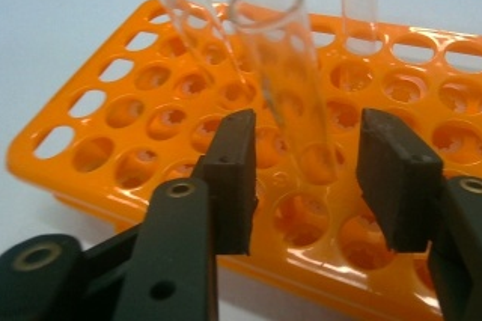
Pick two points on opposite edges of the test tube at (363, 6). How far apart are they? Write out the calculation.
Actual size ≈ 1.5 cm
Endpoints: (342, 8), (377, 6)
Size in the image = √((377 − 342)² + (8 − 6)²) = 35 px
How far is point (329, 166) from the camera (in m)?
0.114
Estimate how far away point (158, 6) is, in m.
0.188
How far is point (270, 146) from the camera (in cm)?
12.6
